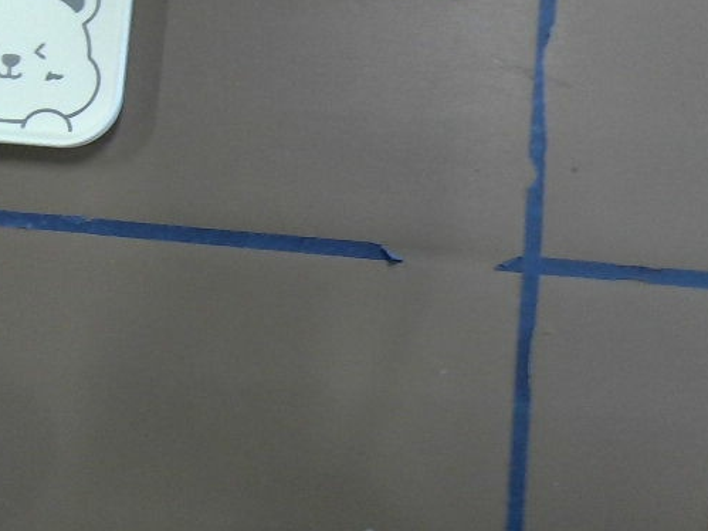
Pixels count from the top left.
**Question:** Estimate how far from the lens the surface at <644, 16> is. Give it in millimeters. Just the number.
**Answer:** 391

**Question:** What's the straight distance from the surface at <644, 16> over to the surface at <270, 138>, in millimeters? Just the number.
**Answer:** 231

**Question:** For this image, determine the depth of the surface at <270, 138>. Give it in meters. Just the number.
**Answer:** 0.386

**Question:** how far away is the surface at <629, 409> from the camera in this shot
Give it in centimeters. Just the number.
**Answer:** 37.4

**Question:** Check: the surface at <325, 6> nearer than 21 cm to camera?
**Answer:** no

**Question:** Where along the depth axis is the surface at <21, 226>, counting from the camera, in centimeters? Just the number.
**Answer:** 38.2

